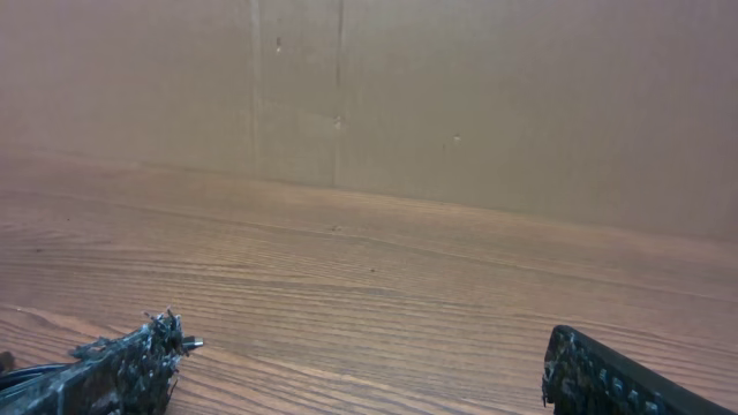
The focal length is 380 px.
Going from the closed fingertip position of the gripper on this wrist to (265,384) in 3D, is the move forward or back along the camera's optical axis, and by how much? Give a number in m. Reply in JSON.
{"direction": "forward", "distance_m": 0.197}

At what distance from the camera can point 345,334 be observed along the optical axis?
0.345 meters

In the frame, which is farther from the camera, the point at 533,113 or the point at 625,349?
the point at 533,113

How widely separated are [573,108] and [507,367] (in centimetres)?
40.1

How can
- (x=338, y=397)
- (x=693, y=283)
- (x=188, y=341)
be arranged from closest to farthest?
(x=338, y=397), (x=188, y=341), (x=693, y=283)

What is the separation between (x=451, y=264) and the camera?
1.521ft

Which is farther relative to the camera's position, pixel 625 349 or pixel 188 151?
pixel 188 151

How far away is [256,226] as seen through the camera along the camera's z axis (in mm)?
518

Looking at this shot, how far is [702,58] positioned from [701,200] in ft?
0.674

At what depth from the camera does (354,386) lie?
11.65 inches

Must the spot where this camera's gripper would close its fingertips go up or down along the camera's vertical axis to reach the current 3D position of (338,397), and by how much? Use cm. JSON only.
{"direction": "down", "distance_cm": 11.2}

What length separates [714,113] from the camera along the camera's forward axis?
1.687 ft

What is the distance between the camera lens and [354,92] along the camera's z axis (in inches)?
23.38

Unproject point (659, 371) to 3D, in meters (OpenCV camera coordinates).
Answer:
(0.259, 0.147, 0.328)

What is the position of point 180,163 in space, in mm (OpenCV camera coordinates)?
(-348, -80, 698)

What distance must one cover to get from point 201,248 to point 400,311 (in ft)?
0.848

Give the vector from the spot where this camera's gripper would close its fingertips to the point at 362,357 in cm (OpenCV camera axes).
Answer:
(-0.3, 9.7, 22.8)

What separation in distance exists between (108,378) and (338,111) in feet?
1.878

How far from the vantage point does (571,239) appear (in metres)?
0.540

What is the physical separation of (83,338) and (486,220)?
509mm

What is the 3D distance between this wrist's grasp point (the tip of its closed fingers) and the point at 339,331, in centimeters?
26.9

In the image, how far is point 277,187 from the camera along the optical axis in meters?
0.643

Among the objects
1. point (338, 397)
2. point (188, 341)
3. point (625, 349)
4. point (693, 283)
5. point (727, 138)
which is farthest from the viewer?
point (727, 138)

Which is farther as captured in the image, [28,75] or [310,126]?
[28,75]

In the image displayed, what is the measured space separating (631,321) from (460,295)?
17.7 centimetres

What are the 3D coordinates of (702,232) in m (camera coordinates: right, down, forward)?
(0.520, 0.041, 0.571)

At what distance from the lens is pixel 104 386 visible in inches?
2.64
